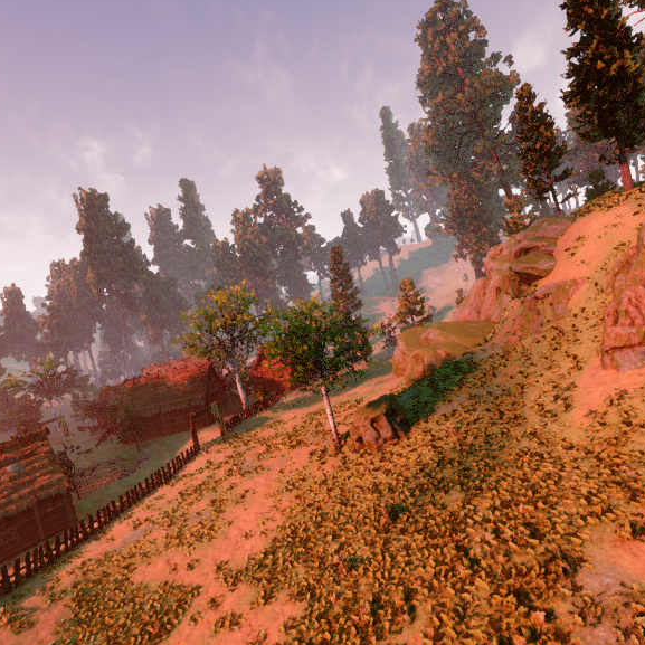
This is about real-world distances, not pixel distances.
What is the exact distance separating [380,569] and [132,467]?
3645cm

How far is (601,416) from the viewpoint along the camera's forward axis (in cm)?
1461

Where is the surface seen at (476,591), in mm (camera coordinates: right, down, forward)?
(4497, 7887, 10798)

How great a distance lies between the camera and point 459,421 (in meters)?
20.9

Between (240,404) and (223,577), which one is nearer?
(223,577)

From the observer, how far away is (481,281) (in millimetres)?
45107

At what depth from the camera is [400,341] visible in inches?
1677

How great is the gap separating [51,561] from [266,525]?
13.1 meters

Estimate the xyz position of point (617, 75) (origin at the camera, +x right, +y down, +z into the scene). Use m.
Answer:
(18.81, -15.80, 23.14)

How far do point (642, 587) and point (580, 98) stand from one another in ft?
96.7

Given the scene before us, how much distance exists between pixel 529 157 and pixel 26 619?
2079 inches

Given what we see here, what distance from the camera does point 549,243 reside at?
26.2 meters

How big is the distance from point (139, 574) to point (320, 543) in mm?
10025

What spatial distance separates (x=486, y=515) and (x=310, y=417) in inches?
981

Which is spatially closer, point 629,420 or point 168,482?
point 629,420

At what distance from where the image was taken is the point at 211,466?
29.8 meters

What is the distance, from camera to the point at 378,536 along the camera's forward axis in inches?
585

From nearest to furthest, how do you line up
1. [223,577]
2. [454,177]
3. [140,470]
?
[223,577], [140,470], [454,177]

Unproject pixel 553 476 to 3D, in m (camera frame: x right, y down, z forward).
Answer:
(8.53, 5.70, 13.63)

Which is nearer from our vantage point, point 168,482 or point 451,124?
point 168,482

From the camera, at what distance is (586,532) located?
11.0m

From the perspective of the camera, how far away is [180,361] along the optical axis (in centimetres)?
7057

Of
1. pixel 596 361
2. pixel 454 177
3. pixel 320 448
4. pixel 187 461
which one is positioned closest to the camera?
pixel 596 361
